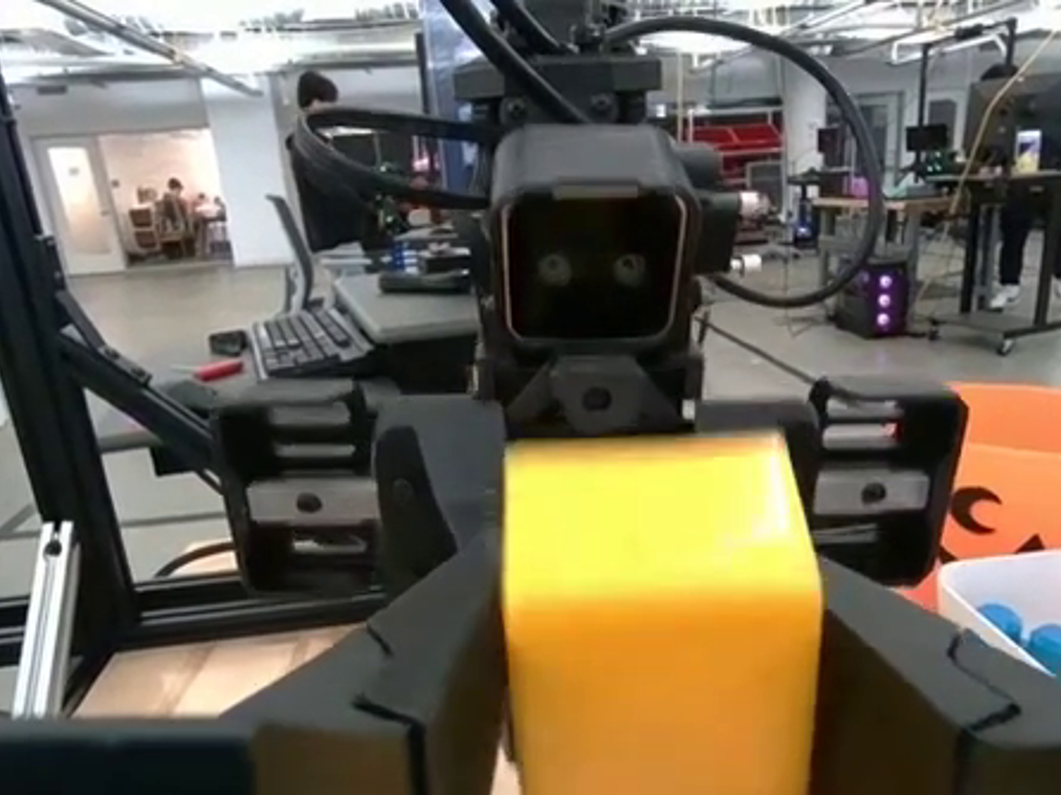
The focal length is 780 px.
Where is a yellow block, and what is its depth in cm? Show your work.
Pixel: (660, 558)
Endpoints: (507, 646), (817, 646)
Span in the image = 817 - 507 = 310 px
Actual span ~ 3.3 cm
Depth = focal length * actual span / span in the image = 780 * 3.3 / 310 = 8.3 cm
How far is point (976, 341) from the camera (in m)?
4.363
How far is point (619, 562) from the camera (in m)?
0.082
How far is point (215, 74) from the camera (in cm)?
480.7
